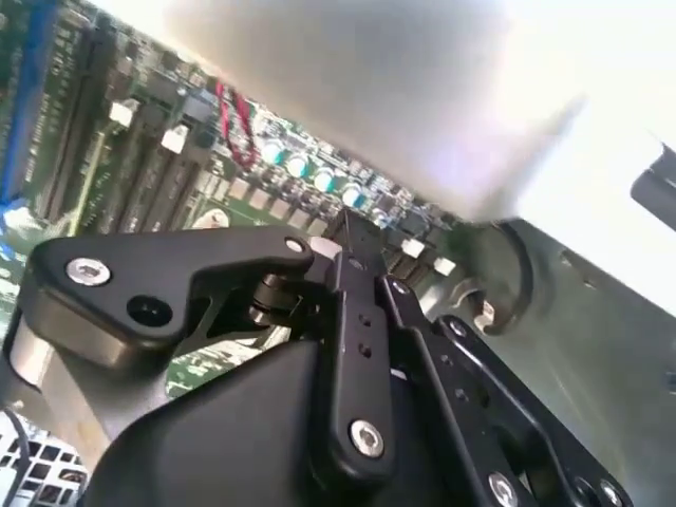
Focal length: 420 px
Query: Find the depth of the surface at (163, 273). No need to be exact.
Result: 8 cm.
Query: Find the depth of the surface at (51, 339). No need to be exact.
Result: 6 cm.
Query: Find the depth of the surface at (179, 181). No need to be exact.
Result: 19 cm.
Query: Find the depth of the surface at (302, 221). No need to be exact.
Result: 20 cm.
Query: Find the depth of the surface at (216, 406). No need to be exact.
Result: 6 cm.
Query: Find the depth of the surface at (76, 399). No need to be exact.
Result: 6 cm.
